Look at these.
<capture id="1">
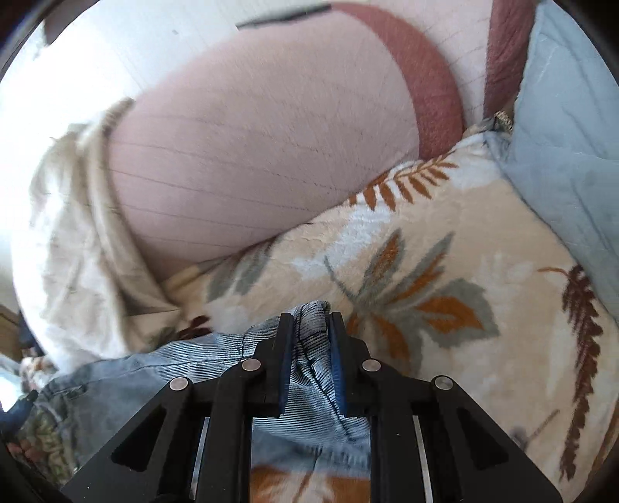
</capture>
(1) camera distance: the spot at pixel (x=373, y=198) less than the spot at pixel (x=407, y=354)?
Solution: No
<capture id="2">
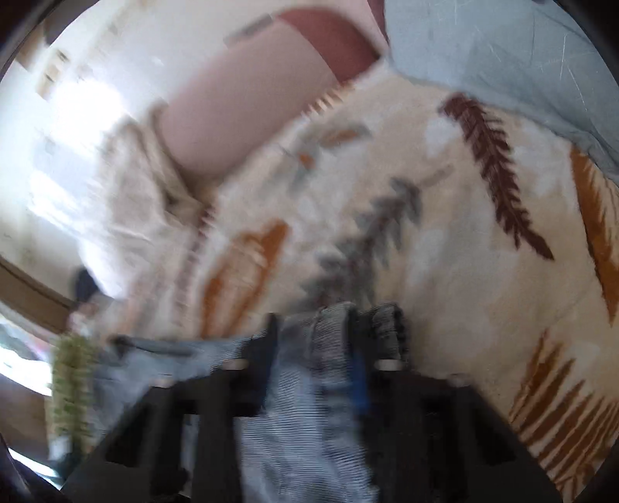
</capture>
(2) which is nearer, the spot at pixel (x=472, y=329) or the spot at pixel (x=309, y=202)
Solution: The spot at pixel (x=472, y=329)
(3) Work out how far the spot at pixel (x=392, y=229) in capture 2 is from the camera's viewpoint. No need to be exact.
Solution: About 7 inches
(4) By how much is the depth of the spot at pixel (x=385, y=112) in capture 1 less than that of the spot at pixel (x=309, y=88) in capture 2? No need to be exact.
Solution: 5 inches
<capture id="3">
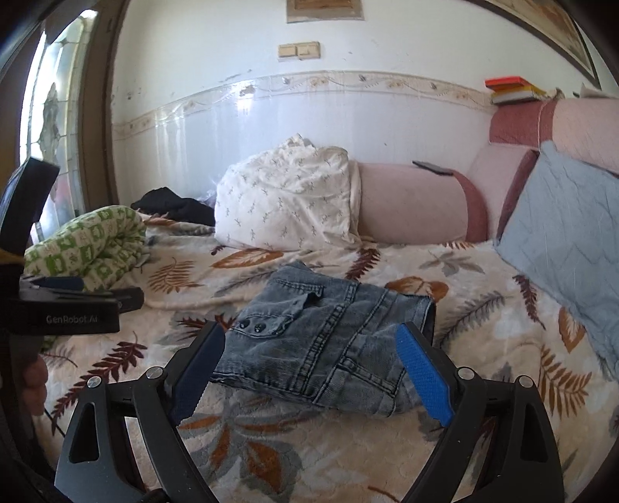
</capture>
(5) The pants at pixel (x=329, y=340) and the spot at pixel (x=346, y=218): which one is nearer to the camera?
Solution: The pants at pixel (x=329, y=340)
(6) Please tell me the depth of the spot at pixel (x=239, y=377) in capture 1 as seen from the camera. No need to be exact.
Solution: About 3 inches
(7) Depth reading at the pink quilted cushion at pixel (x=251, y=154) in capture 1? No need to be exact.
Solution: About 8 inches
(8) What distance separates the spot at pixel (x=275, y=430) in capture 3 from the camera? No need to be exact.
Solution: About 7 inches
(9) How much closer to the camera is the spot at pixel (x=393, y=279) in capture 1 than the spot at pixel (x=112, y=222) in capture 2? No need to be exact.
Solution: 6 inches
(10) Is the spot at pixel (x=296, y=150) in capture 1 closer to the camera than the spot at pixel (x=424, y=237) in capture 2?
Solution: No
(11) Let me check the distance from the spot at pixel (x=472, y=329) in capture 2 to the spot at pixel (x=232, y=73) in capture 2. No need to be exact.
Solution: About 19 inches
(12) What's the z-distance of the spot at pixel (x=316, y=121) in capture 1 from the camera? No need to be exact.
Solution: About 8 inches
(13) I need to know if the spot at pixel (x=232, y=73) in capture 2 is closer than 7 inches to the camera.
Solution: No
